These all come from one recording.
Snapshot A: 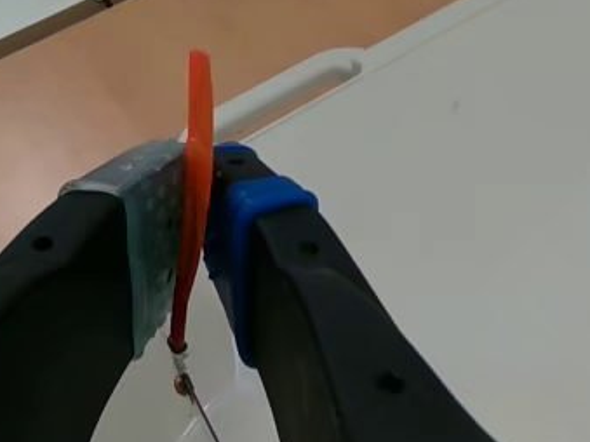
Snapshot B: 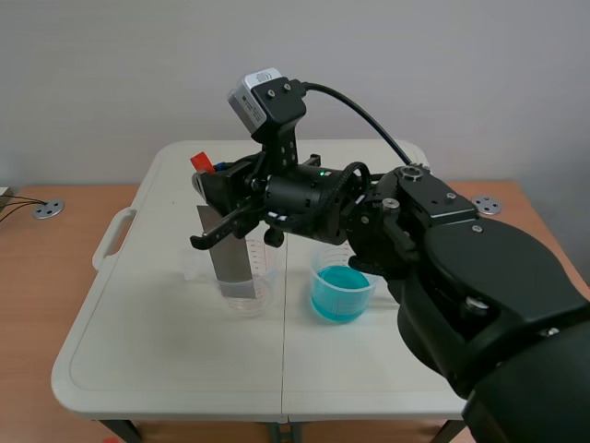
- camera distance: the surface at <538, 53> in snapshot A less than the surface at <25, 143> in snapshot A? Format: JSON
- {"estimate": true}
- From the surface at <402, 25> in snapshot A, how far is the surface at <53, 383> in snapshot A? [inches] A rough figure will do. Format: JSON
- {"estimate_in": 30}
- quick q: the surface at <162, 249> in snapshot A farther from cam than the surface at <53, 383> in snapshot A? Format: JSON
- {"estimate": true}
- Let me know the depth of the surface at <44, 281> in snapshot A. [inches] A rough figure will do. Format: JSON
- {"estimate_in": 3}
